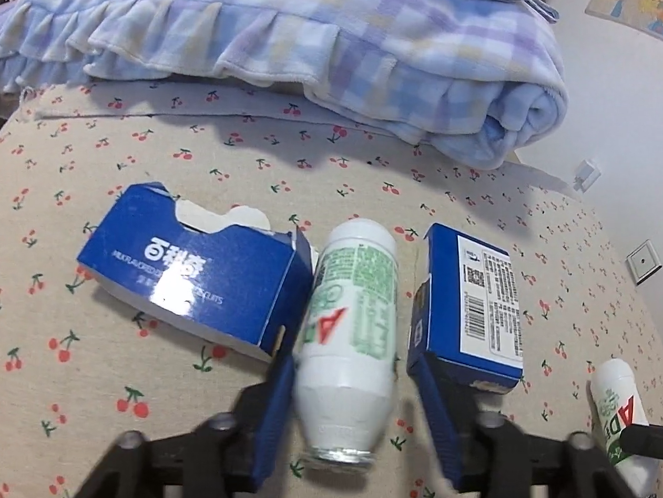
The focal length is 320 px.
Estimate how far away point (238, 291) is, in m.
0.119
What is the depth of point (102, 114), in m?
0.170
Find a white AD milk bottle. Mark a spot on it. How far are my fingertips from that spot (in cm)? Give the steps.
Where the fingertips would meet: pixel (355, 363), depth ≈ 13.1 cm
White AD milk bottle: pixel (346, 359), depth ≈ 10.6 cm
Ahead = object depth - fingertip depth = 10.6 - 13.1 = -2.5 cm
Right of the fingertips ≈ -0.3 cm
Down from the fingertips ≈ -0.8 cm
Distance = √(ahead² + right² + down²) = √((-2.5)² + (-0.3)² + (-0.8)²) = 2.6 cm
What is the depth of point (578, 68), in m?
0.903
